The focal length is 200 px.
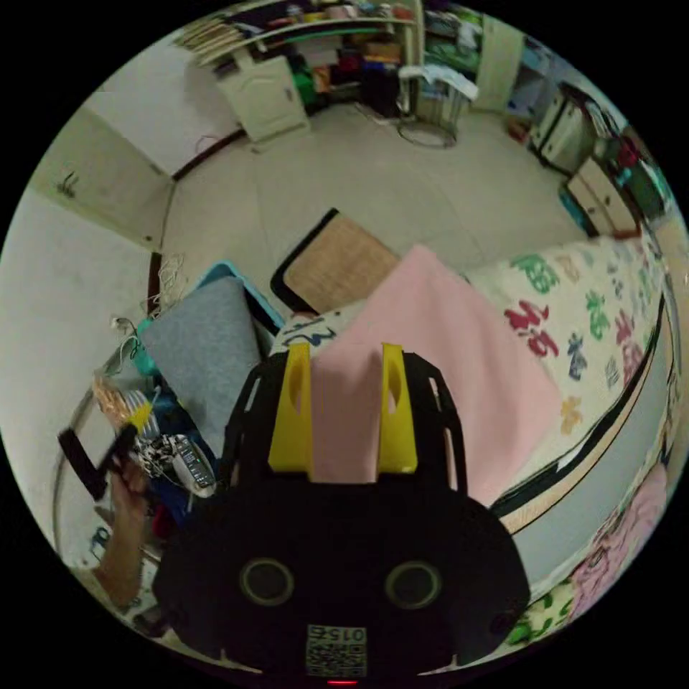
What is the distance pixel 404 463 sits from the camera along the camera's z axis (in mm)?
60

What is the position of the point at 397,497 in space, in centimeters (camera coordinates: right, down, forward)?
(1.5, 4.0, 4.6)

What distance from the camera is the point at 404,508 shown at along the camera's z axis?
43 mm

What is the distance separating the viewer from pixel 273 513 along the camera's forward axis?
42 mm

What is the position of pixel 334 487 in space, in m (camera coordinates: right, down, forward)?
(-0.003, 0.038, 0.048)

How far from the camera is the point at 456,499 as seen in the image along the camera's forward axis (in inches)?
1.72

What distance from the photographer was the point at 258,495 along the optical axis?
0.148ft

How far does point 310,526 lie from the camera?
1.56 inches

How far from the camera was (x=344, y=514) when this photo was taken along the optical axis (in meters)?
0.04

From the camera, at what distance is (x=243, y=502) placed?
0.04 meters

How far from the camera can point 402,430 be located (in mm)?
71
